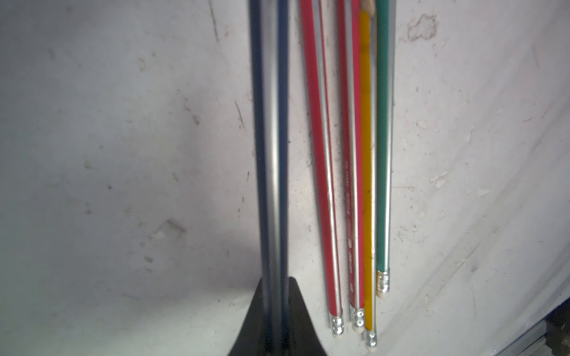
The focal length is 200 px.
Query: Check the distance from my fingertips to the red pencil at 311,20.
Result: 10.5 centimeters away.
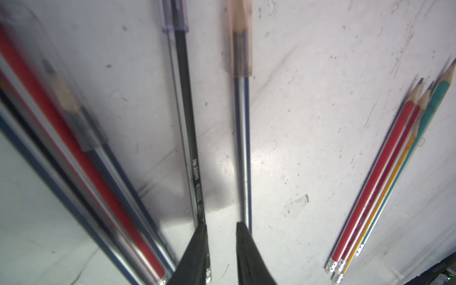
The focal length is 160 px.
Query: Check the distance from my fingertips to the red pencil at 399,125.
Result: 15.6 centimeters away.
